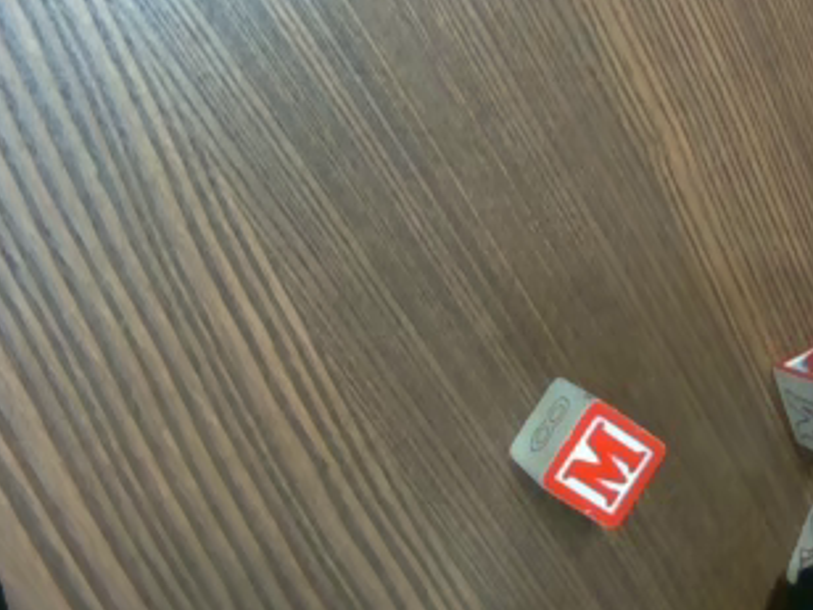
Does the red-faced cube at [582, 447] surpass 2 cm in width? Answer yes or no. yes
